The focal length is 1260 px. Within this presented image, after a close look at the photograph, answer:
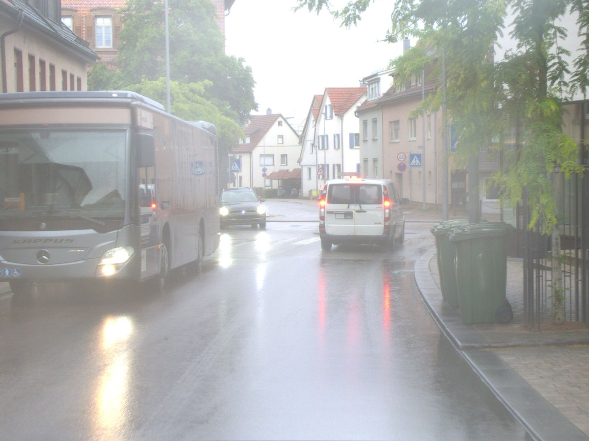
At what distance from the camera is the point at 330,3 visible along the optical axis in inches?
523

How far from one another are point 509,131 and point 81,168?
22.1ft

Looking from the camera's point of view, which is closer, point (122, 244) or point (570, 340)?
point (570, 340)

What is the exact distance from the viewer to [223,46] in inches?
2460

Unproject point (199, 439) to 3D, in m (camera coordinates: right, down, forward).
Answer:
(-0.59, 1.36, 7.88)

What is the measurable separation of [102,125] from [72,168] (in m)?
0.74

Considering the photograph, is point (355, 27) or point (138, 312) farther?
point (138, 312)

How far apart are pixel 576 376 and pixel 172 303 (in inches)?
322

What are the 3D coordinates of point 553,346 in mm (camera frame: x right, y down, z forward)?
(2490, 1209, 12138)

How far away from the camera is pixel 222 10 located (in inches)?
2527

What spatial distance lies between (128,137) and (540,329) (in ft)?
22.5

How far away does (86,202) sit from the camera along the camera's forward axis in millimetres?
17445

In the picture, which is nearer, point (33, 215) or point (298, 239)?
point (33, 215)

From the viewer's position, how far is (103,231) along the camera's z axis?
17182 mm

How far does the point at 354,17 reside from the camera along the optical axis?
1410cm

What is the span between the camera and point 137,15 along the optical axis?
64861mm

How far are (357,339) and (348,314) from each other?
0.67 metres

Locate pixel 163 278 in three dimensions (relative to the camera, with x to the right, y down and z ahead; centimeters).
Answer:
(-197, 87, 1889)

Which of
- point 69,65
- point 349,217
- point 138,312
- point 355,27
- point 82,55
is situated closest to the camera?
point 355,27

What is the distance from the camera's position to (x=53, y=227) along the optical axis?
17198mm

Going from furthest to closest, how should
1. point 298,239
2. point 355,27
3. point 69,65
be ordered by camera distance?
point 69,65 > point 298,239 > point 355,27

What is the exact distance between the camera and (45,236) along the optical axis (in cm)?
1720

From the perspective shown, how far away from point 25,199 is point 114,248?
101 inches
